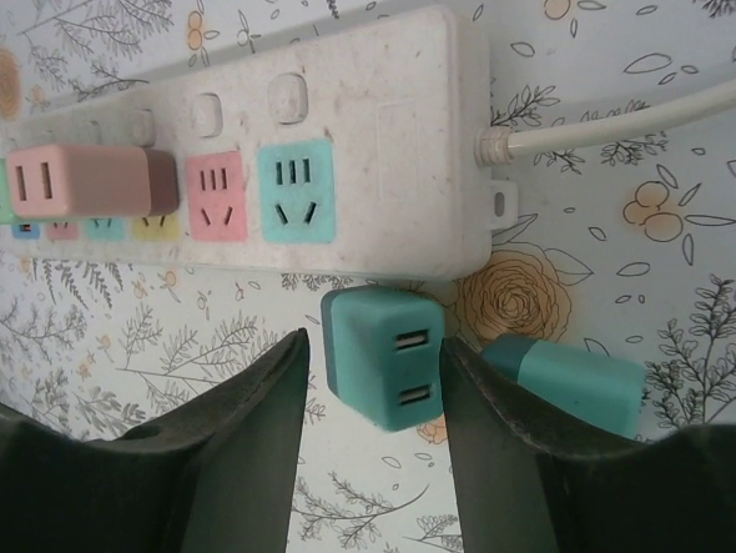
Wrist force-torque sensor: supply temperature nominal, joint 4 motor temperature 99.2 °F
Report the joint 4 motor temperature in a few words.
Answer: 99.2 °F
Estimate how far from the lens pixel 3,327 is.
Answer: About 40.6 centimeters
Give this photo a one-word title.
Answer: Electrical
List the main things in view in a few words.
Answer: Power strip, cable, plug adapters, floral surface, gripper fingers
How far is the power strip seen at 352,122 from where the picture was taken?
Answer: About 15.3 centimeters
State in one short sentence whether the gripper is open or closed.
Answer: The gripper is open.
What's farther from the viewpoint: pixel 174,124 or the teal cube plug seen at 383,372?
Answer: Pixel 174,124
